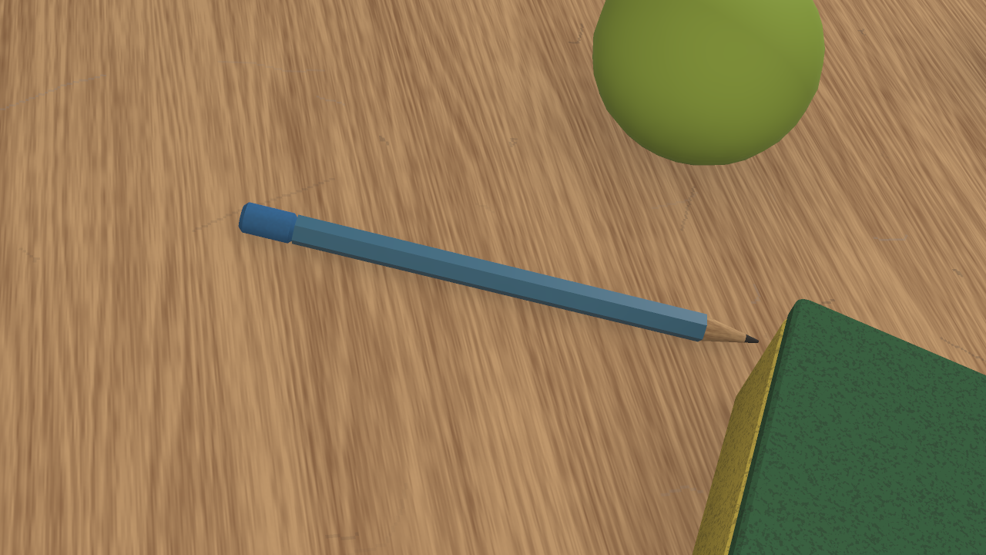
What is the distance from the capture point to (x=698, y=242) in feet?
1.078

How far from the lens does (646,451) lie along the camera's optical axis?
0.905 feet

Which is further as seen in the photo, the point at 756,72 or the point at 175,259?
the point at 756,72

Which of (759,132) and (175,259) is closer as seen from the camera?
(175,259)

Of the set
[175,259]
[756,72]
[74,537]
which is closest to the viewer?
[74,537]

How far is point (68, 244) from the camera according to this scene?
10.94 inches

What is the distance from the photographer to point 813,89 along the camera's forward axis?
1.069 ft

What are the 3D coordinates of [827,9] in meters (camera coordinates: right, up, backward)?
(0.122, 0.098, -0.429)

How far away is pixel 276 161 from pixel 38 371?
3.47 inches

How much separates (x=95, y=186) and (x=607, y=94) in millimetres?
140

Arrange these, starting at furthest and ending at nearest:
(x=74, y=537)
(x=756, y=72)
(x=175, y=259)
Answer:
(x=756, y=72) > (x=175, y=259) > (x=74, y=537)

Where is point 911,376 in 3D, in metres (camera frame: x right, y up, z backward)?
(0.091, -0.022, -0.256)

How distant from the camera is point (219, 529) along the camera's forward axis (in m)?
0.238

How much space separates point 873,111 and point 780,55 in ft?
0.317

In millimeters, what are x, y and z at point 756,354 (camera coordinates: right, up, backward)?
(68, -20, -305)

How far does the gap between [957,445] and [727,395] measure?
0.062 metres

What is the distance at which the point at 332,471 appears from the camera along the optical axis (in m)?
0.253

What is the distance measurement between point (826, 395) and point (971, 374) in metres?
0.039

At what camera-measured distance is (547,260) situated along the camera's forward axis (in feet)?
1.019

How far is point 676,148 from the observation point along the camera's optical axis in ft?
1.070

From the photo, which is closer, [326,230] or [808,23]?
[326,230]

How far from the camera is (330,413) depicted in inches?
10.35

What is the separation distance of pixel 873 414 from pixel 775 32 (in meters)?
0.112
